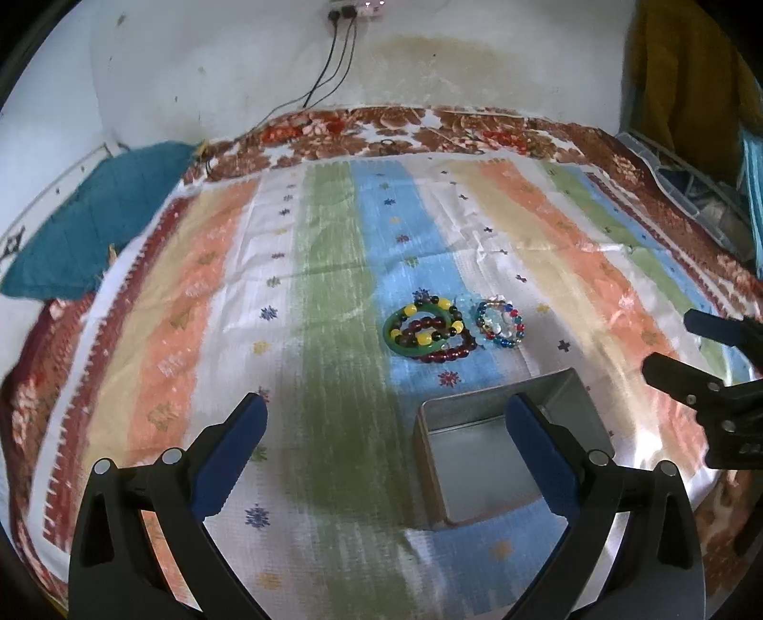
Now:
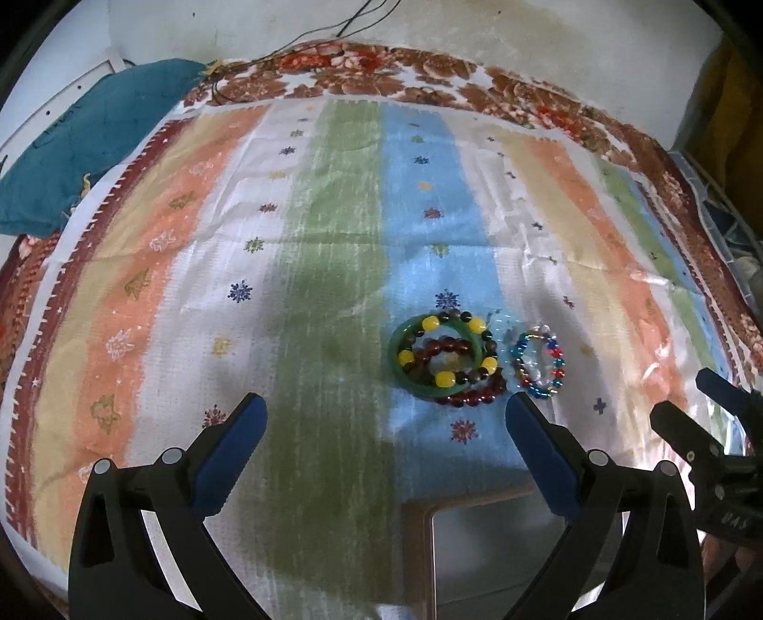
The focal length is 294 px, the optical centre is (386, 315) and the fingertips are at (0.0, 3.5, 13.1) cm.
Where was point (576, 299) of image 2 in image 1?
[528, 275]
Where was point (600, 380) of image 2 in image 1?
[560, 327]
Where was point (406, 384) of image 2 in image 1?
[399, 351]
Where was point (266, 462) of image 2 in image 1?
[302, 417]
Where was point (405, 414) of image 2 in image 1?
[402, 373]
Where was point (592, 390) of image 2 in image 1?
[554, 335]
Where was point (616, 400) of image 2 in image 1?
[580, 340]
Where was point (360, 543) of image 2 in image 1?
[382, 472]
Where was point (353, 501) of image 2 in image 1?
[371, 439]
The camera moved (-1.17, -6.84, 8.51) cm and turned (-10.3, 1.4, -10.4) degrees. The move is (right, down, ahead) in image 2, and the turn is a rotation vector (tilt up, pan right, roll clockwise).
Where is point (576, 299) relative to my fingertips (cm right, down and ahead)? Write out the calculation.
Same point in image 1: (528, 275)
Lens distortion: noticeable, but triangulation still works here
Corrected for the turn = (528, 275) rotated by (10.3, -1.4, 10.4) degrees = (534, 247)
Disparity in y = 247 − 299 = -52 px
Pixels from centre = 247 − 315 = -68 px
Depth = (focal length × move down − pixels from centre × move ahead) ÷ disparity = (294 × (-6.84) − (-68) × 8.51) ÷ (-52) = (-2010.96 − (-578.68)) ÷ (-52) = -1432.28 ÷ (-52) = 27.5 cm
Right of the camera ≈ 20.9 cm
Down from the camera ≈ -1.7 cm
Offset = (right, down, depth) − fingertips = (20.9, -1.7, 27.5) − (0.0, 3.5, 13.1) = (20.9, -5.2, 14.4) cm
Between the fingers? no
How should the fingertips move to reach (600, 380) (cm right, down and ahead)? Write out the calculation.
Same point in image 1: (560, 327)
Lens distortion: too large to triangulate
Estimated depth ≈ 23.5 cm
Right of the camera ≈ 21.7 cm
Down from the camera ≈ 6.7 cm
Offset = (right, down, depth) − fingertips = (21.7, 6.7, 23.5) − (0.0, 3.5, 13.1) = (21.7, 3.2, 10.4) cm
Between the fingers? no
